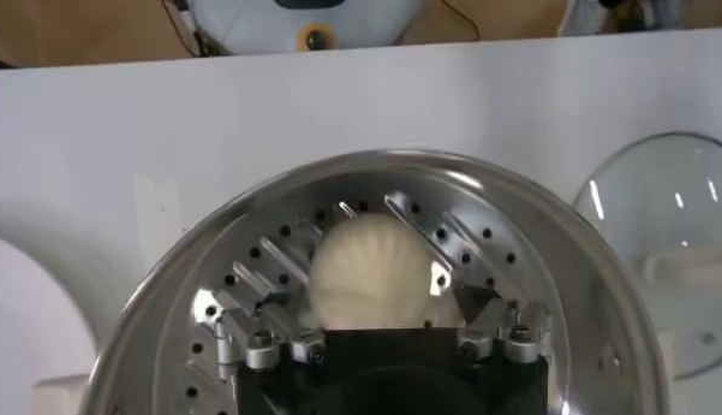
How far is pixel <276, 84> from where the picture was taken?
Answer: about 39.4 cm
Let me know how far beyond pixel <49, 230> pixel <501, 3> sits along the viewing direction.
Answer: about 78.5 cm
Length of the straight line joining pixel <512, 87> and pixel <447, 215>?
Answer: about 23.7 cm
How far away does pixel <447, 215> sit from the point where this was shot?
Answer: about 26.7 cm
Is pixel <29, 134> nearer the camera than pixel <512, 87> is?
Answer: yes
